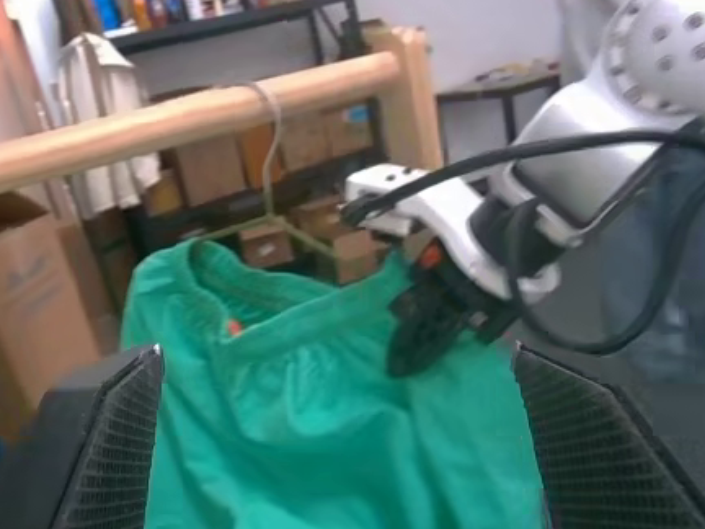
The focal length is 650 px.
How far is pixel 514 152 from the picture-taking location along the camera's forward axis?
29.2 cm

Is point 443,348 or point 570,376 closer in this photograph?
point 570,376

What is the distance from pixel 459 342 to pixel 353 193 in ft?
0.327

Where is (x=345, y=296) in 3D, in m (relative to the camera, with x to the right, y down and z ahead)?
(-0.005, 0.019, 0.369)

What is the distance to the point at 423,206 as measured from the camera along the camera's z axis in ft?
1.028

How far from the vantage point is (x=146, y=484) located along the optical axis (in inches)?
3.57

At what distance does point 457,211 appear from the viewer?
0.316m

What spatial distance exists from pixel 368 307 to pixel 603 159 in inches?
5.60

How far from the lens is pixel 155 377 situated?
0.331 ft

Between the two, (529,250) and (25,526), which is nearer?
(25,526)

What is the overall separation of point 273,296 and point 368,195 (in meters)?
0.098

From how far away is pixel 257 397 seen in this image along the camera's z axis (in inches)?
14.65

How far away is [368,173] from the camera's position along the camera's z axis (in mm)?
337

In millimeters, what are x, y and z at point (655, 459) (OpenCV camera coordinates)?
(33, 21, 72)

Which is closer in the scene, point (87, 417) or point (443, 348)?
point (87, 417)

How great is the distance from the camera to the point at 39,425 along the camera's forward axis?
0.231ft

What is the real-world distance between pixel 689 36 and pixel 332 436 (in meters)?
0.255

